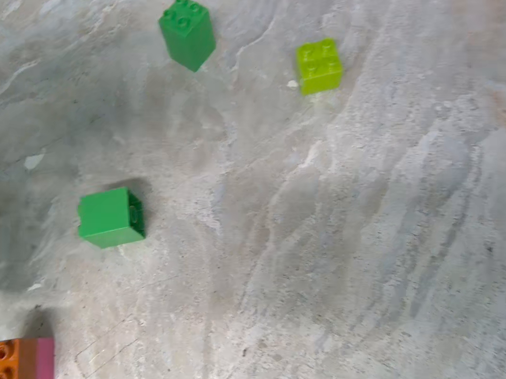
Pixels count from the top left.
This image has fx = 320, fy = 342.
Which one is more distant from the lens: the orange brick seen at (5,359) or the green brick seen at (184,22)?

The green brick

Before I do anything, I need to know how wide the green brick seen at (184,22) is.

~5.2 cm

